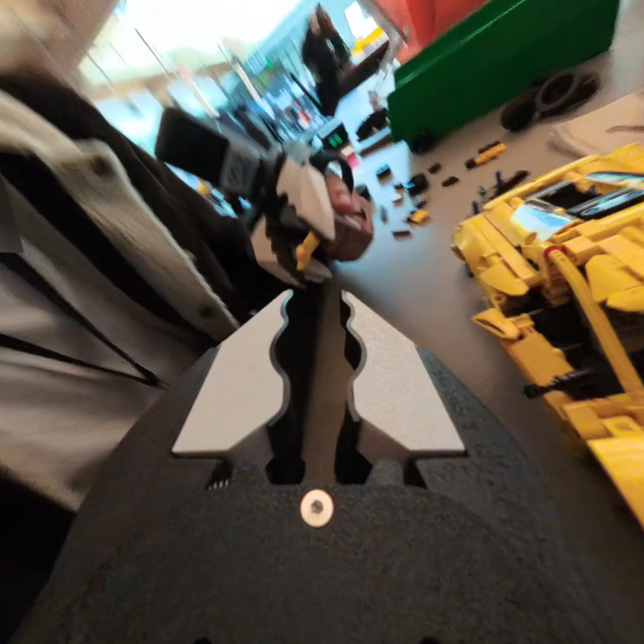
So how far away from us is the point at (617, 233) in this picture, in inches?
4.7 in or so.
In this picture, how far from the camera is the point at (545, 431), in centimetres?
I'd estimate 14.0 cm.
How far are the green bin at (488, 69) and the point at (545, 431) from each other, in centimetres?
Straight line: 49.4 cm.
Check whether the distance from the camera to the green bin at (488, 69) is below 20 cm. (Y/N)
N
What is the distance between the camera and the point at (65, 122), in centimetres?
Roughly 26.0 cm.
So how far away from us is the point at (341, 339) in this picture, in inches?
About 10.7 in from the camera.
